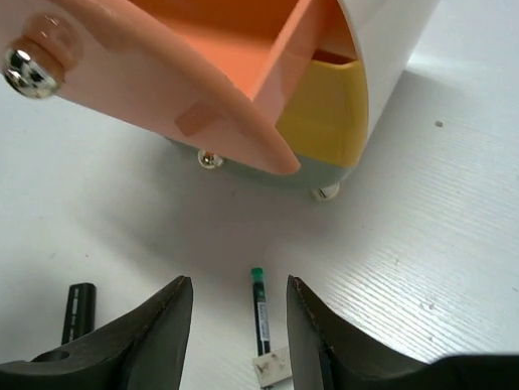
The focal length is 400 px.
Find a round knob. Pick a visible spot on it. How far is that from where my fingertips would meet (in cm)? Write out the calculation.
Where the fingertips would meet: at (238, 286), depth: about 14.9 cm
Round knob: at (31, 71), depth: about 15.4 cm
Forward = object depth - fingertip depth = 15.4 - 14.9 = 0.5 cm
Right of the fingertips: about -8.2 cm
Down from the fingertips: about -8.4 cm
Straight-line distance = sqrt(forward^2 + right^2 + down^2) = sqrt(0.5^2 + (-8.2)^2 + (-8.4)^2) = 11.7 cm
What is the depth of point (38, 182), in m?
0.42
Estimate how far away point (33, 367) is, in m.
0.07
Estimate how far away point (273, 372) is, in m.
0.28
